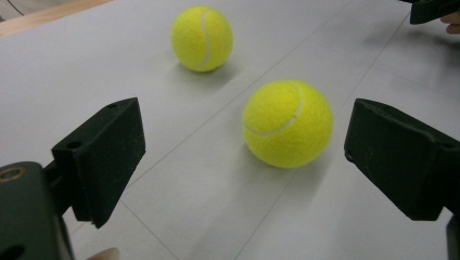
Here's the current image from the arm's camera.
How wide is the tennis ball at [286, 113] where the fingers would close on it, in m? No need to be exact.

I'd estimate 0.06 m.

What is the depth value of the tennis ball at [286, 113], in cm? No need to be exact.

The camera is 15 cm from the tennis ball at [286, 113].

